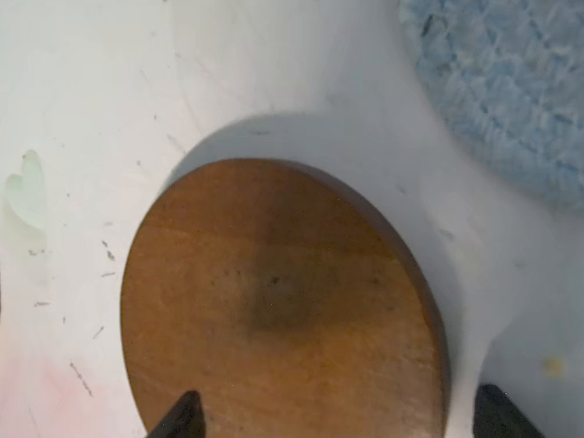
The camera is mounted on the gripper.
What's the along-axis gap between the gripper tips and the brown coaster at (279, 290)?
Approx. 21 mm.
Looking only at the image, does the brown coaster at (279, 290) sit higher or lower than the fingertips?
Higher.
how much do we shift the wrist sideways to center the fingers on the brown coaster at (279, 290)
14 mm left.
